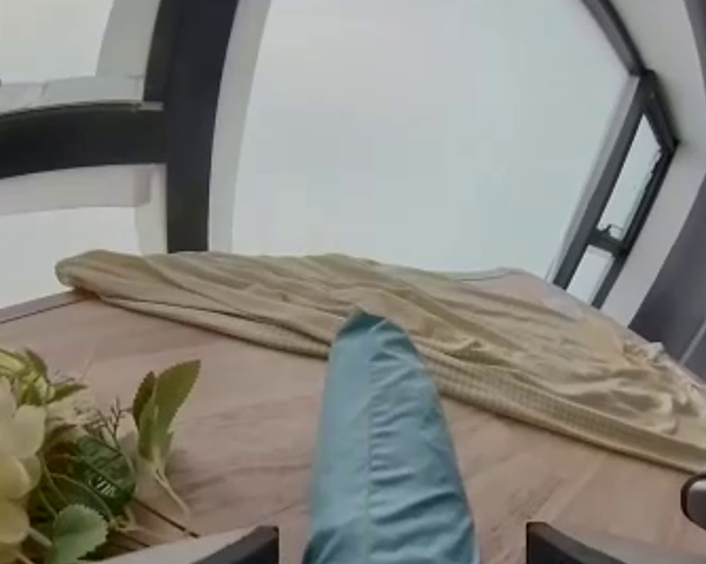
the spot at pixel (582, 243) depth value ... 1.43 m
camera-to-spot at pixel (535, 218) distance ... 1.27 m
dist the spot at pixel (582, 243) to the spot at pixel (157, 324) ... 1.79 m
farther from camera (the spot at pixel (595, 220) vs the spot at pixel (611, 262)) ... The spot at pixel (611, 262)
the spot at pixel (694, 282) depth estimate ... 1.90 m
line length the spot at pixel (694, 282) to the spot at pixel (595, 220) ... 1.79 m
